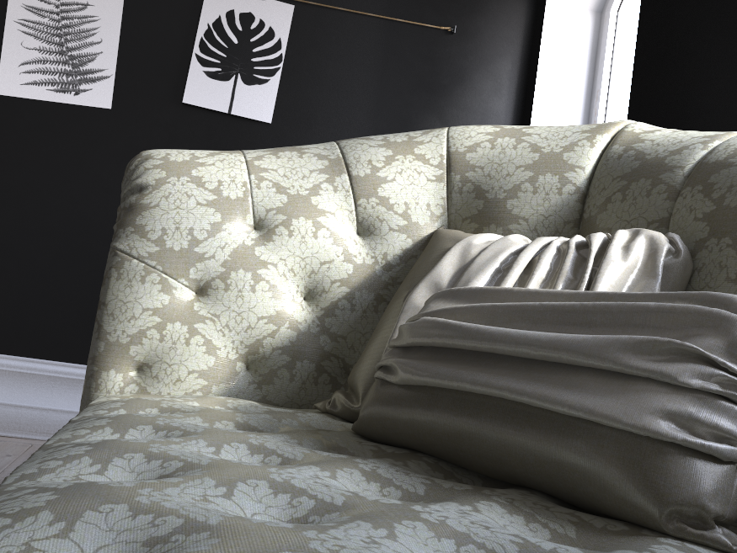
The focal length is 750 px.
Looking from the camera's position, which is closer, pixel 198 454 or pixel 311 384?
pixel 198 454

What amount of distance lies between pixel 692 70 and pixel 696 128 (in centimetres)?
22

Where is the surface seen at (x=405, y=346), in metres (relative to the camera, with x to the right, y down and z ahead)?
(0.05, 0.09, 0.97)

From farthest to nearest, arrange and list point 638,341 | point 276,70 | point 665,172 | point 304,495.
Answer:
point 276,70
point 665,172
point 638,341
point 304,495

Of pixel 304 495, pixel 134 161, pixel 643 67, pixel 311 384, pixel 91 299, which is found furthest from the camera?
pixel 91 299

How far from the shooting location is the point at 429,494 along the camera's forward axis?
705mm

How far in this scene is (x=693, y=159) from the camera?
1340mm

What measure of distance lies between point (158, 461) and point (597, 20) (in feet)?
12.0

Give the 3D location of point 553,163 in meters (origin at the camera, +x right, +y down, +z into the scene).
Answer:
(0.37, -0.23, 1.52)

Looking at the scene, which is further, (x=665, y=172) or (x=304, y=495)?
(x=665, y=172)

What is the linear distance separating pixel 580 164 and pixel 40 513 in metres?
1.26

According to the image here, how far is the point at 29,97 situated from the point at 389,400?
111 inches

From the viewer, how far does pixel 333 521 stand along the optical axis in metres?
0.55

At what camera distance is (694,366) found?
67 centimetres

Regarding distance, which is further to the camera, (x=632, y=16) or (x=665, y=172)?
(x=632, y=16)

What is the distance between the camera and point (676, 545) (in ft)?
1.96

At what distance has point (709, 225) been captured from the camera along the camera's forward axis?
3.95 feet

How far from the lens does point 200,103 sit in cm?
332

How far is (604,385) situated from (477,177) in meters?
0.92

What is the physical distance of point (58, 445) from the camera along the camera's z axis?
77cm

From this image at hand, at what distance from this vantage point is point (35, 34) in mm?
3169

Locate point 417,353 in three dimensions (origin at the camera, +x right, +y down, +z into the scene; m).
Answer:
(0.06, 0.10, 0.94)

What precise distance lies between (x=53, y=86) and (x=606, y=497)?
3.13 metres
